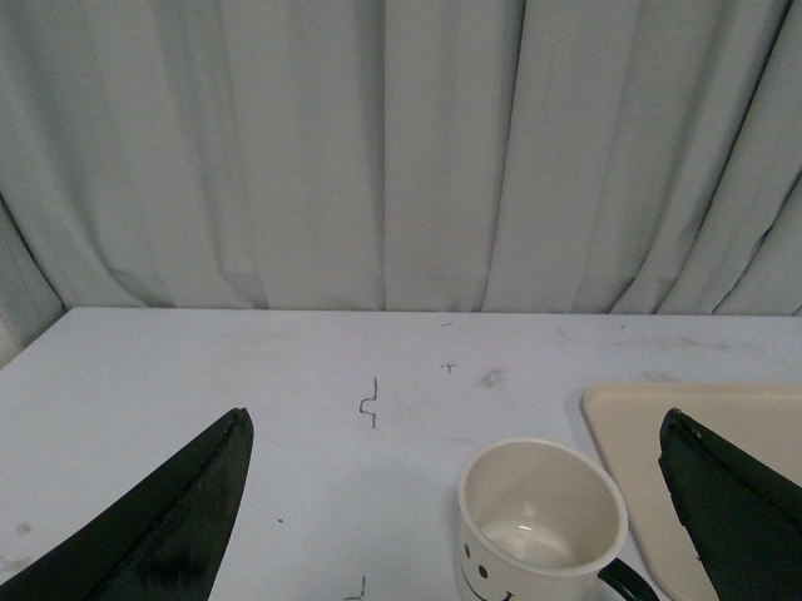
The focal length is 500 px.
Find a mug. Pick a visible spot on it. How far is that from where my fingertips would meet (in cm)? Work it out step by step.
Where the fingertips would meet: at (444, 413), depth ≈ 10.2 cm
Mug: at (540, 526), depth ≈ 36.2 cm
Forward = object depth − fingertip depth = 36.2 − 10.2 = 26.0 cm
Right of the fingertips ≈ 9.3 cm
Down from the fingertips ≈ 13.8 cm
Distance = √(forward² + right² + down²) = √(26.0² + 9.3² + 13.8²) = 30.9 cm
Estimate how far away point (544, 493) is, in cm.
34.5
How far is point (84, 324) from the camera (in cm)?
59.4
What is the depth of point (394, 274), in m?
0.57
